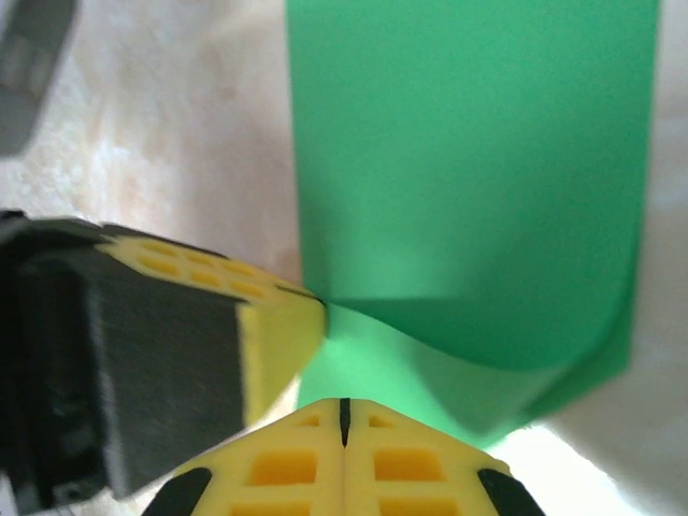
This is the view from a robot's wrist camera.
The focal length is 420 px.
Operator: Depth to point (x=371, y=292), please. Answer in mm.
Robot: 125 mm.
Operator: How far off is point (x=321, y=216) from whoever took this picture (mm)?
Robot: 134 mm.
Operator: Camera distance of point (x=357, y=186) (mm)?
Robot: 123 mm.
Operator: What depth would a depth sensor at the camera report for point (x=550, y=55) (mm)?
Robot: 85 mm.
Operator: From where this photo was taken, how far away is point (x=24, y=386) (mm)?
Robot: 93 mm.
